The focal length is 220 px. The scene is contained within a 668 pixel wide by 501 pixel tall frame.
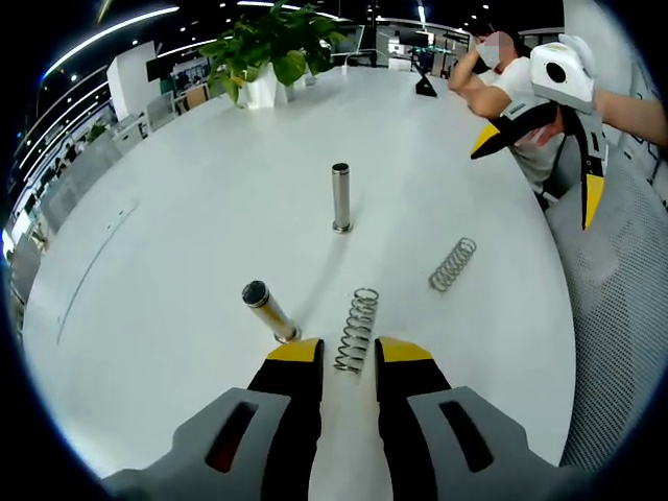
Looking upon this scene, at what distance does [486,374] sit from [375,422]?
3.01 inches

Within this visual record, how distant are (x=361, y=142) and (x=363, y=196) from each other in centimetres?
13.0

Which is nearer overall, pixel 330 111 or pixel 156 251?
pixel 156 251

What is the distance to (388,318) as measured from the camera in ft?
0.434

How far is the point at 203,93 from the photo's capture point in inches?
112.70

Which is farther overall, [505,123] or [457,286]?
[505,123]

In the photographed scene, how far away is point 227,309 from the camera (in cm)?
13.6

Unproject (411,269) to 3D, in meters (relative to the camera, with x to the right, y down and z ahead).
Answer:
(0.050, 0.019, 0.156)

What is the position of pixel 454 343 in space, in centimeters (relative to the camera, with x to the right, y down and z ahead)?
(7.1, 6.4, 11.8)

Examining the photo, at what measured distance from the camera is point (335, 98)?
48.5 cm

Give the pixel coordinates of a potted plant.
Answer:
(266, 53)

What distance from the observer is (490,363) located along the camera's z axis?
105 millimetres

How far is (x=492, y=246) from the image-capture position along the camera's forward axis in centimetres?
16.7

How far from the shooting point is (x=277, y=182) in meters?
0.232

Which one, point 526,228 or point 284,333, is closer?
point 284,333

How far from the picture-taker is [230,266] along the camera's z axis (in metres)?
0.160

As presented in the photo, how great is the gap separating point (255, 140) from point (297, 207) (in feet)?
0.686

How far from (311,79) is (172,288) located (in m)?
0.833
